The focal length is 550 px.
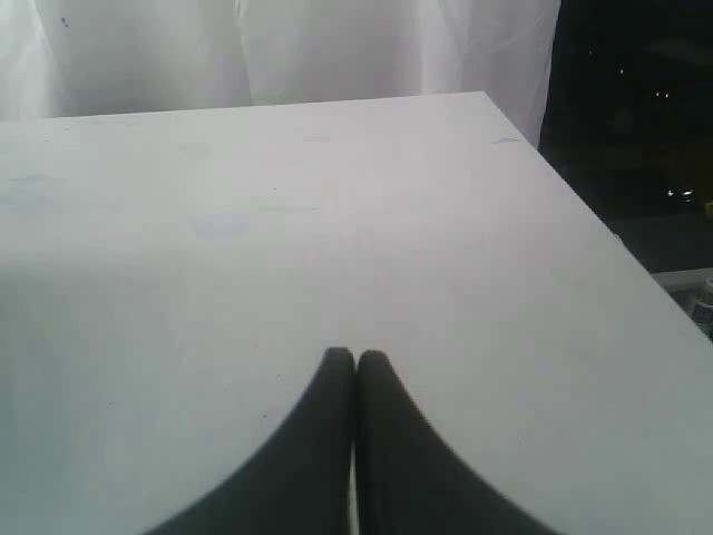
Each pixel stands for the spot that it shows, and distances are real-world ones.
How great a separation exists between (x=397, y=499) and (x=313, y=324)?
0.297m

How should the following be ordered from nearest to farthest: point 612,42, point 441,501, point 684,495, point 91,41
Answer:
point 441,501 → point 684,495 → point 91,41 → point 612,42

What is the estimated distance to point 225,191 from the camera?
52.2cm

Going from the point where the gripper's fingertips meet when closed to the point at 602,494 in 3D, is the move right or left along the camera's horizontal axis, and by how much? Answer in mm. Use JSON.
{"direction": "right", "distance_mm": 115}

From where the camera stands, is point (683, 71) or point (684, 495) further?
point (683, 71)

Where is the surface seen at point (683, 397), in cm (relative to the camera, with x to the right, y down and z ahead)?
(17.8, 8.2, 30.0)

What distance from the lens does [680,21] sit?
1.806m

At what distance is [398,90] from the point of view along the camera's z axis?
807 mm

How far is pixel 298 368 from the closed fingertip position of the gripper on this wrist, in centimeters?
21.5

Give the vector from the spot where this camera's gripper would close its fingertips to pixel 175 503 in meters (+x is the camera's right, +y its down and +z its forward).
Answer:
(-0.084, 0.089, 0.140)

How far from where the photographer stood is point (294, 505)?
63 millimetres

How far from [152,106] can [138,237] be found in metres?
0.369

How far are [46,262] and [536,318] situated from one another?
1.207ft

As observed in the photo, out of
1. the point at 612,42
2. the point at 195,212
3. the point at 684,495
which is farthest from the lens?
the point at 612,42

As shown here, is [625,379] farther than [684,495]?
Yes

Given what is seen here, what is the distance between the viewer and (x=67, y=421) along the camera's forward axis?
303 millimetres

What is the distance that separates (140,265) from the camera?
16.68 inches

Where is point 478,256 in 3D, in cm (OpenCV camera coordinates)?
(9.3, 0.9, 41.6)

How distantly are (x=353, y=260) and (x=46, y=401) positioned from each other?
0.714 ft

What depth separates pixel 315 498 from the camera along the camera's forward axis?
65mm

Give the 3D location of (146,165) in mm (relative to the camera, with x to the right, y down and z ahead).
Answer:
(-218, -83, 576)

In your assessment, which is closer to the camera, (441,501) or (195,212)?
(441,501)

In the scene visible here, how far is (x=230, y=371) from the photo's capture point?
1.079ft

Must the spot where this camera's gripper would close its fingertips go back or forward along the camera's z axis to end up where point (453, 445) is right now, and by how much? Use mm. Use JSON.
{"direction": "forward", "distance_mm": 160}

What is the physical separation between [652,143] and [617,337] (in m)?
1.958

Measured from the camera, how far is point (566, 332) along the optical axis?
1.133ft
